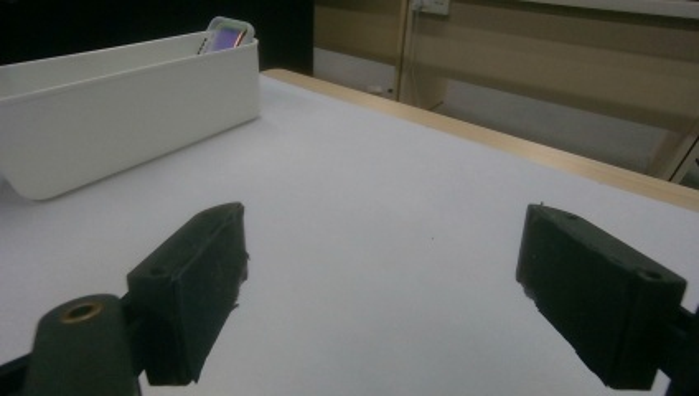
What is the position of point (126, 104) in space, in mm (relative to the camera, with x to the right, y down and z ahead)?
(-207, -86, 331)

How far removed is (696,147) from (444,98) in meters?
1.295

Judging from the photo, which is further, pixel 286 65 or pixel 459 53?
pixel 459 53

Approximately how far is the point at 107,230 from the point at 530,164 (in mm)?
408

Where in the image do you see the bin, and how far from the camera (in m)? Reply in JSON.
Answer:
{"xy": [124, 106], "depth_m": 0.330}

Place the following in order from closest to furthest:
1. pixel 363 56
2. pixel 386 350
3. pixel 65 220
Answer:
pixel 386 350 → pixel 65 220 → pixel 363 56

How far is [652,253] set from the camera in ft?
0.912

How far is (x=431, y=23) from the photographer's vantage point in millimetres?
1581

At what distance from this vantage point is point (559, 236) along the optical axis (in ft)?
0.269

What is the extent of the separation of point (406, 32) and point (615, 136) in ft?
4.032

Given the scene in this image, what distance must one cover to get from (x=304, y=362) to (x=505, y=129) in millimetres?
2004

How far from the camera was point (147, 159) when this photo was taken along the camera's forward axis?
0.369 meters

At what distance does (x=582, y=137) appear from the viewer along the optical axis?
1.866 m

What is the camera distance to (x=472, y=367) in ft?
0.666

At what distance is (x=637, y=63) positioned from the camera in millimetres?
1205

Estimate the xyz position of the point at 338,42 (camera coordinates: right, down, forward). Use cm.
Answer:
(-5.6, -84.9, 195.5)

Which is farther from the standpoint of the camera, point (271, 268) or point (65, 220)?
point (65, 220)

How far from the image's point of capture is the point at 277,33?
1226mm
